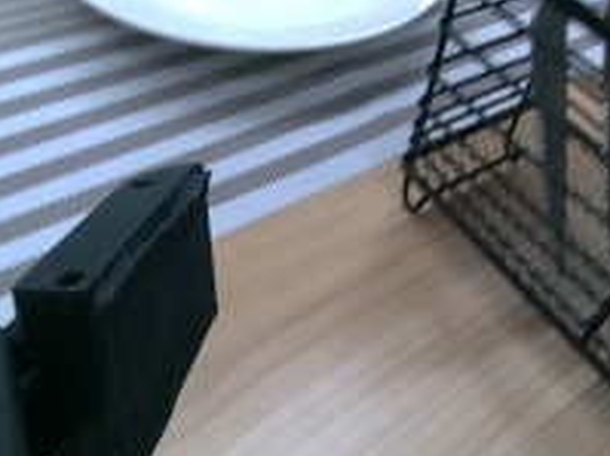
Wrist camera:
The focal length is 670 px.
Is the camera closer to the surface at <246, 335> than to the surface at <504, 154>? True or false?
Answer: true
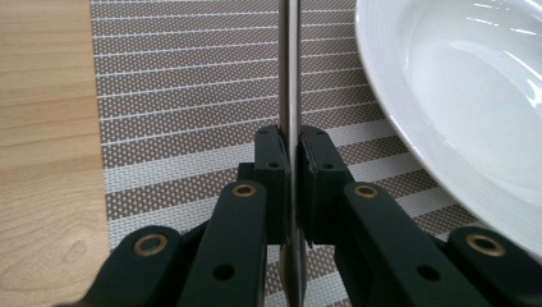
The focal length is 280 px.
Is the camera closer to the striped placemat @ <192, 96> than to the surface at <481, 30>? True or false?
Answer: true
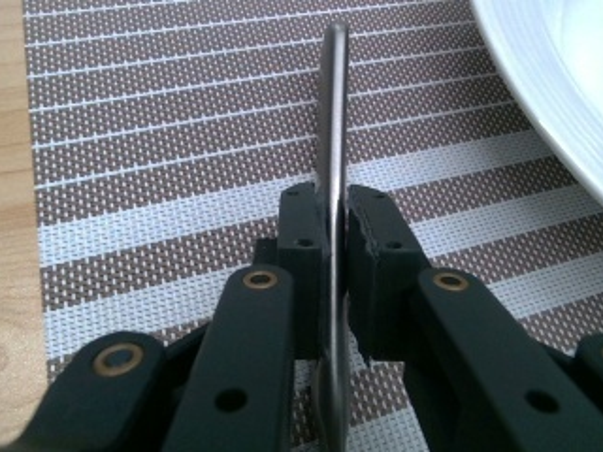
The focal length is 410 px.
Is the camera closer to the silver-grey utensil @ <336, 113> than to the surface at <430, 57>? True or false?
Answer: true
